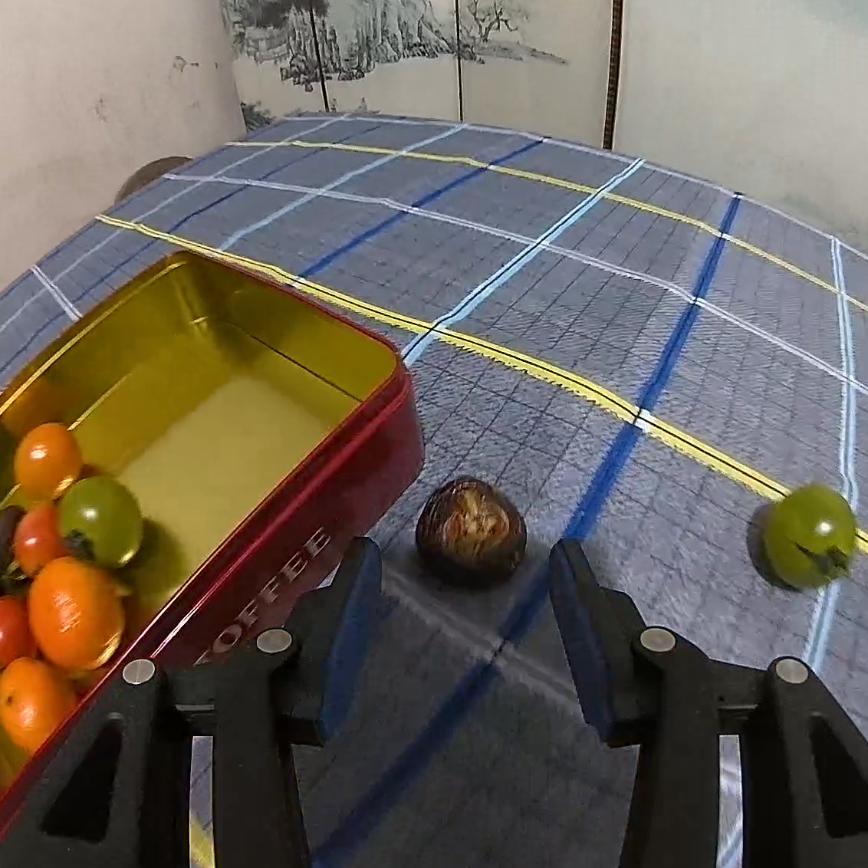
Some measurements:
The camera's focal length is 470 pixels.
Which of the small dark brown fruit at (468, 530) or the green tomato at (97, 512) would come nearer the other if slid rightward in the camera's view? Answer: the green tomato
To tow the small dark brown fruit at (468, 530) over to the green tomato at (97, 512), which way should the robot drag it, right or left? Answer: left
